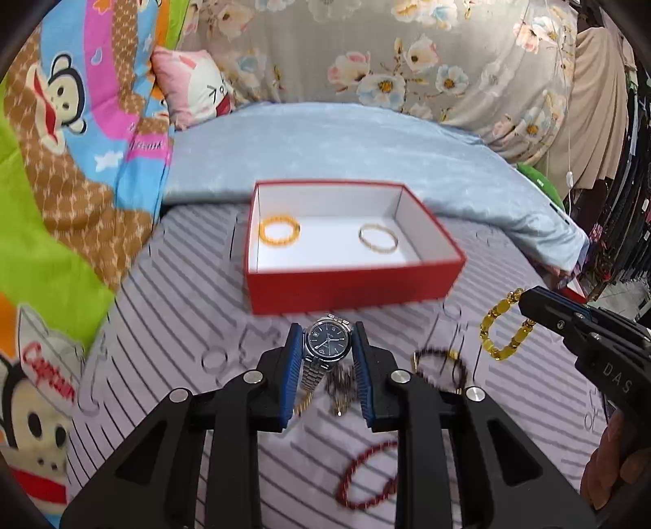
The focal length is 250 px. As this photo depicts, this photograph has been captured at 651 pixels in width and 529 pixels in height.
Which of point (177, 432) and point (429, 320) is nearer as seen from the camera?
point (177, 432)

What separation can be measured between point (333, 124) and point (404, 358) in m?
0.786

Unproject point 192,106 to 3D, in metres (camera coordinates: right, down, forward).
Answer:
(-0.457, -0.540, 0.641)

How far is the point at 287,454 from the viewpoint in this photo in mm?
153

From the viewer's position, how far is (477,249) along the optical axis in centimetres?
37.3

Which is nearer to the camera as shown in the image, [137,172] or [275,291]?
[275,291]

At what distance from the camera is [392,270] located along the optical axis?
0.227m

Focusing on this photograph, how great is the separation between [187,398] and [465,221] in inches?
20.08

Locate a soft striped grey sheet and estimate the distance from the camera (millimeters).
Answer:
(170, 325), 221 millimeters

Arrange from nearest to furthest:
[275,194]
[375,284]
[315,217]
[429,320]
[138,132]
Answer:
1. [375,284]
2. [429,320]
3. [275,194]
4. [315,217]
5. [138,132]

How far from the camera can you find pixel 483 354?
0.753ft

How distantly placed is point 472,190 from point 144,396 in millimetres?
674

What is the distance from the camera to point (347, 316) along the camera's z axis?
0.257 meters

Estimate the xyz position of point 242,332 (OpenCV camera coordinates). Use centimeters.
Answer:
(-8.2, 6.7, 23.1)

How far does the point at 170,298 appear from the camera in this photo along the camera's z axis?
245mm

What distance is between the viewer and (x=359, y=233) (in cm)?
36.7

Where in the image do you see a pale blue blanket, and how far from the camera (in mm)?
(346, 142), 604 mm

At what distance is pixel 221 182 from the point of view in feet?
1.245

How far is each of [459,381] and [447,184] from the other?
427 millimetres
